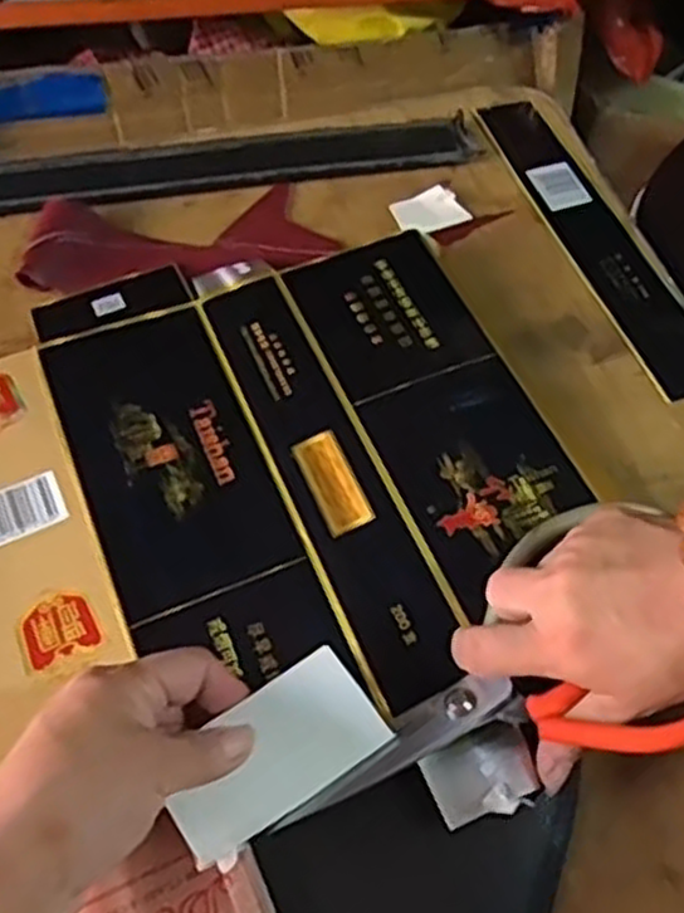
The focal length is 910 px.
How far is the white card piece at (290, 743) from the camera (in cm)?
35.6
